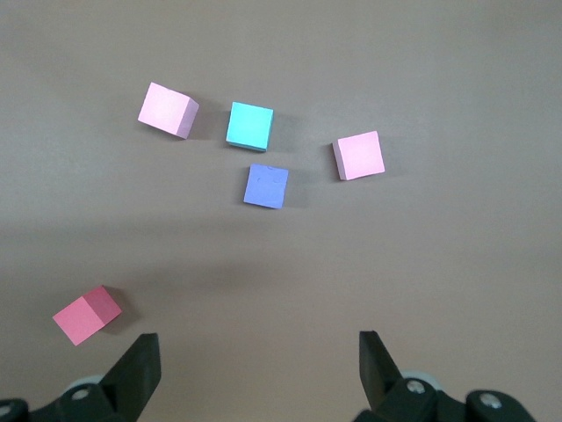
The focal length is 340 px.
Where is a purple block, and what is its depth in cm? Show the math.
Location: (266, 185)
Edge pixels: (262, 206), (270, 166)
Apparent size = sqrt((270 - 262)**2 + (206 - 166)**2) = 41 px
Physical size ~ 6.1 cm
Depth = focal length * physical size / apparent size = 340 * 6.1 / 41 = 50.6 cm
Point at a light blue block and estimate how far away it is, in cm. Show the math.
Location: (250, 122)
Edge pixels: (246, 147), (253, 105)
Apparent size = sqrt((253 - 246)**2 + (147 - 105)**2) = 43 px
Physical size ~ 6.2 cm
Depth = focal length * physical size / apparent size = 340 * 6.2 / 43 = 49.0 cm
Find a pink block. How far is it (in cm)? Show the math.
Location: (169, 110)
Edge pixels: (144, 101), (193, 120)
Apparent size = sqrt((193 - 144)**2 + (120 - 101)**2) = 53 px
Physical size ~ 7.7 cm
Depth = focal length * physical size / apparent size = 340 * 7.7 / 53 = 49.4 cm
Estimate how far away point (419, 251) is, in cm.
57.9
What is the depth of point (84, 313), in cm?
52.6
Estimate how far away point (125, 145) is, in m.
0.56
